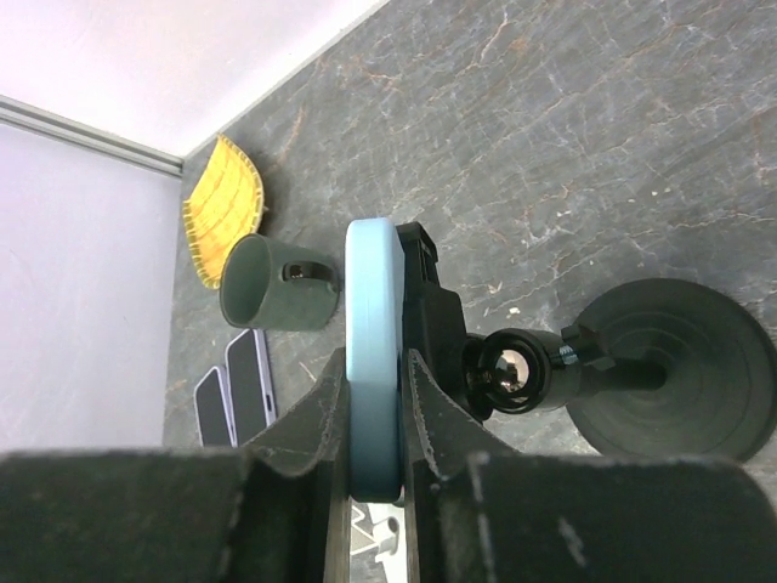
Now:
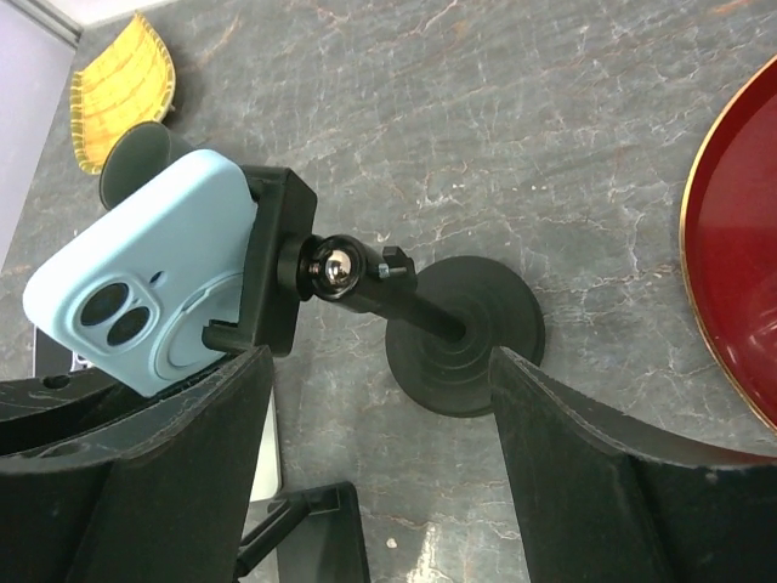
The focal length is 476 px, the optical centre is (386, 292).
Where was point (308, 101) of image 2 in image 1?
[385, 167]
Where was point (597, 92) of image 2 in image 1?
[704, 61]
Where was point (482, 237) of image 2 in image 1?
[607, 264]
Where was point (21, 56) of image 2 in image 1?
[144, 200]
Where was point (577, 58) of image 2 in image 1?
[665, 32]
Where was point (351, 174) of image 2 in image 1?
[445, 229]
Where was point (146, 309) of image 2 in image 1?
moved
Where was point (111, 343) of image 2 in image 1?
moved
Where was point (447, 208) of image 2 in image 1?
[557, 240]
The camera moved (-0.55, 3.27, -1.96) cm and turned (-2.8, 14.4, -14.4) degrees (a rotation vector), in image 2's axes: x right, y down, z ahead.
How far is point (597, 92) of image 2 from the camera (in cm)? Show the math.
Same point in image 1: (704, 61)
Lens distortion: small
Corrected for the turn = (704, 61) rotated by (2.8, -14.4, 14.4) degrees = (601, 128)
Disparity in y = 128 - 92 = 36 px
Pixels from centre = 128 - 292 = -164 px
Depth = (focal length * move down - pixels from centre * move ahead) / disparity = (476 * 3.27 - (-164) * (-1.96)) / 36 = (1556.52 - 321.44) / 36 = 1235.08 / 36 = 34.3 cm
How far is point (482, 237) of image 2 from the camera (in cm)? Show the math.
Same point in image 1: (607, 264)
Lens distortion: small
Corrected for the turn = (607, 264) rotated by (2.8, -14.4, 14.4) degrees = (478, 281)
Disparity in y = 281 - 237 = 44 px
Pixels from centre = 281 - 292 = -11 px
Depth = (focal length * move down - pixels from centre * move ahead) / disparity = (476 * 3.27 - (-11) * (-1.96)) / 44 = (1556.52 - 21.56) / 44 = 1534.96 / 44 = 34.9 cm
